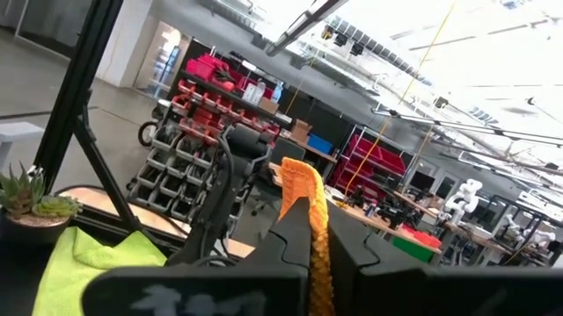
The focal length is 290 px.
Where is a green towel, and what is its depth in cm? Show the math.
Position in the image: (83, 258)
Edges: (36, 294), (139, 232)
Apparent size = √((139 - 36)² + (294 - 232)²) = 120 px
Physical size ≈ 21.0 cm
Distance = focal length × physical size / apparent size = 290 × 21.0 / 120 = 50.8 cm
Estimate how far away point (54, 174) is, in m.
0.576
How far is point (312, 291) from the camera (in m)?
0.077
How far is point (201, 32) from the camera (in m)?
4.836
